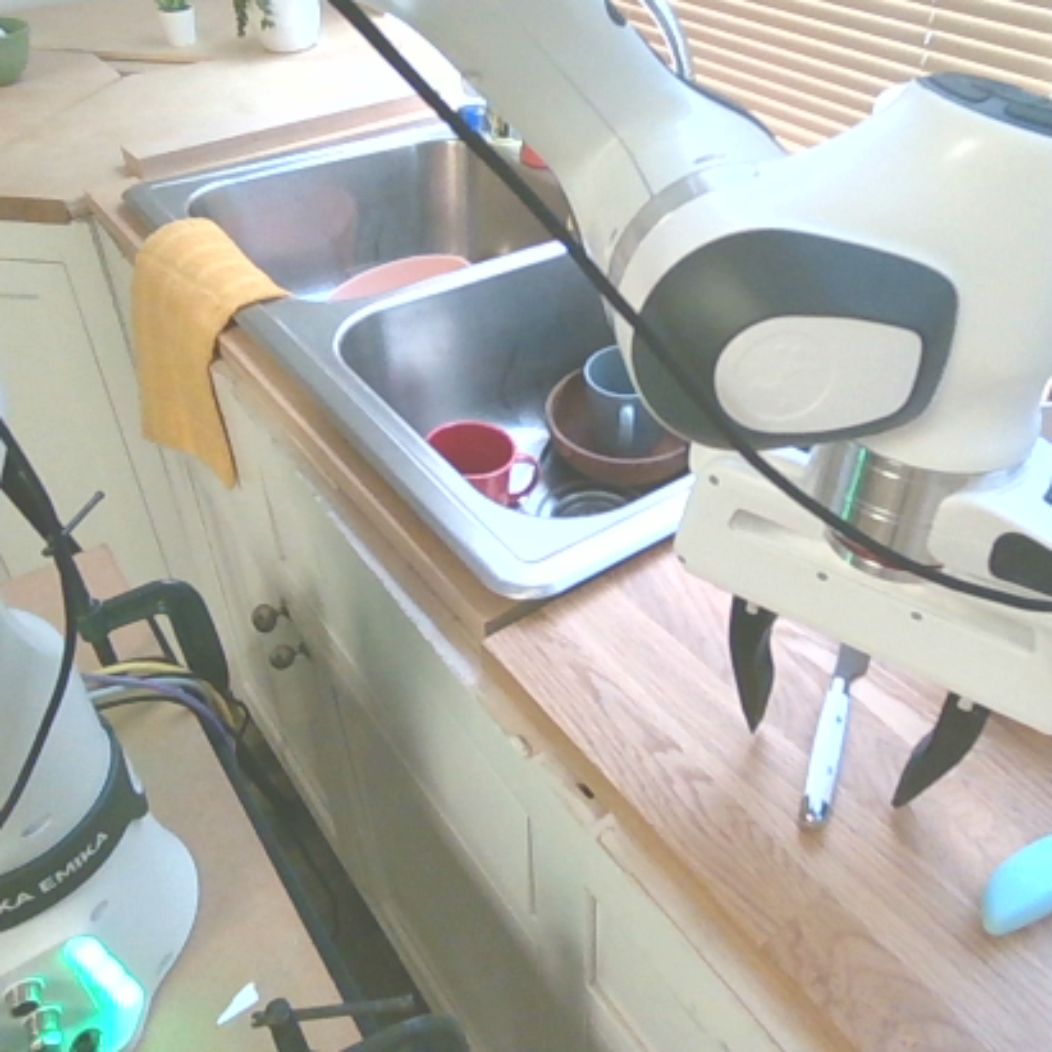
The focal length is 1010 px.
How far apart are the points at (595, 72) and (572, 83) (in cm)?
1.0
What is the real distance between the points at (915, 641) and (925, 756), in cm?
7.4
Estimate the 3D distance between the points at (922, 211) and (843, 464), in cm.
11.4
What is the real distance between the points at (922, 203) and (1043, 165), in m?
0.038
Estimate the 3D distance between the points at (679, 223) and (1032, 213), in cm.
11.3
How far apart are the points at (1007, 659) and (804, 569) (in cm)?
9.2
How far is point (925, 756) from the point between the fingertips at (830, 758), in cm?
6.5
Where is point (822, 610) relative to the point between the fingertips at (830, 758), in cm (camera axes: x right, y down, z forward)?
-2.0, -9.0, -6.7
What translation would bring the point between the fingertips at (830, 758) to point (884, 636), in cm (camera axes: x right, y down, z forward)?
0.5, -8.1, -8.0
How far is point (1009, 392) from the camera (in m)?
0.364
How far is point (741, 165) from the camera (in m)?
0.358
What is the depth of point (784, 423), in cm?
34.2
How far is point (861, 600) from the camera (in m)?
0.456
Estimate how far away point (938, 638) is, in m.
0.441
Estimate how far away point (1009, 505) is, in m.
0.389
